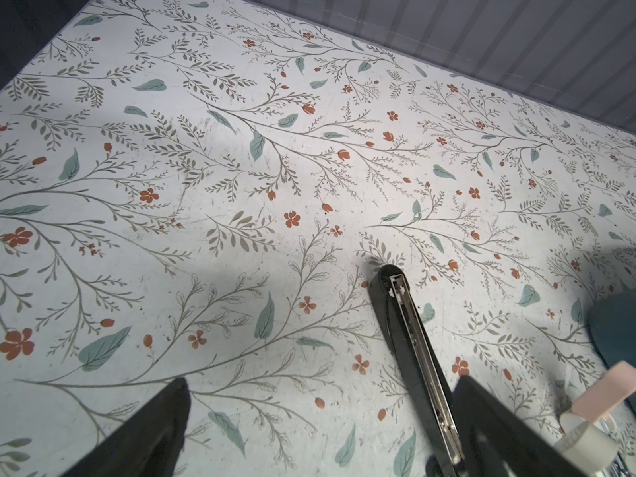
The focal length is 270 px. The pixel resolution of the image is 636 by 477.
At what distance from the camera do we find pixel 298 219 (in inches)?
10.37

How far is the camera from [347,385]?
0.210 meters

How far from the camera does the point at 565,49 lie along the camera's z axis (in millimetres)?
440

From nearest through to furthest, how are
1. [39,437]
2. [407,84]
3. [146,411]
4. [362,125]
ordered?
[146,411]
[39,437]
[362,125]
[407,84]

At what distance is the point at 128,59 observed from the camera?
0.992 ft

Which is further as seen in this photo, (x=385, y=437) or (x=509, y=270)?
(x=509, y=270)

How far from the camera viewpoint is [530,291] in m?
0.288

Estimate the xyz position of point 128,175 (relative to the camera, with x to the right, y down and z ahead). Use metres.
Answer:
(-0.171, -0.053, 0.244)

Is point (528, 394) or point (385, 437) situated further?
point (528, 394)

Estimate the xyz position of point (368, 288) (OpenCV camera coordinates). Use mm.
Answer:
(47, 44, 248)

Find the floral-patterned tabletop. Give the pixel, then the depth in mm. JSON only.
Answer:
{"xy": [186, 165], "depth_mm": 261}

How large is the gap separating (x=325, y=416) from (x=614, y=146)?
0.635m

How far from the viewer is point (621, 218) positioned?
379 millimetres

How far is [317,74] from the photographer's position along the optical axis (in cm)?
36.5

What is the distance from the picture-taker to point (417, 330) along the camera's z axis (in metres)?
0.210

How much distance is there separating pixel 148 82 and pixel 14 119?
0.382ft

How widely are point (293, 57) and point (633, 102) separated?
0.641 m

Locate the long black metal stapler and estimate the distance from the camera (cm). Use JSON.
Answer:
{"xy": [415, 346], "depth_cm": 20.6}

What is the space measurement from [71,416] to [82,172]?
0.180m
